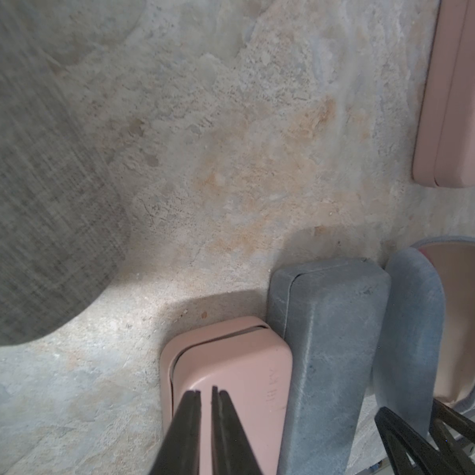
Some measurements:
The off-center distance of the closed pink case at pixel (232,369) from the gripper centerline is 12 millimetres right.
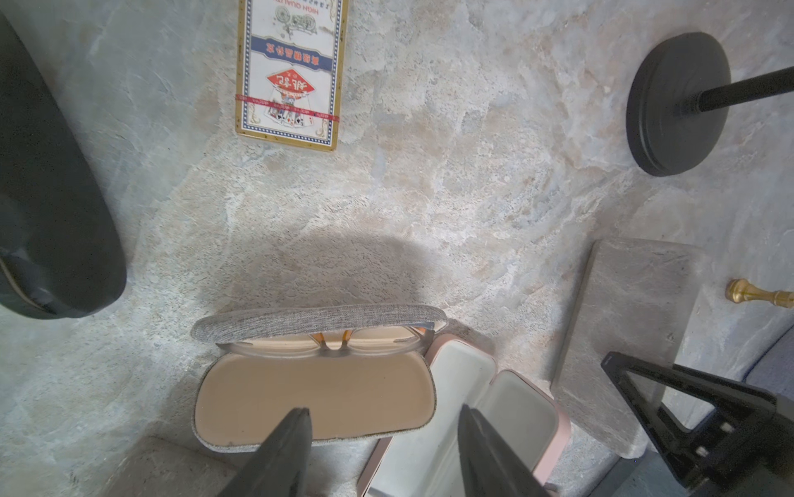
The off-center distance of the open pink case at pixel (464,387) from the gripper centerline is 72 millimetres right.
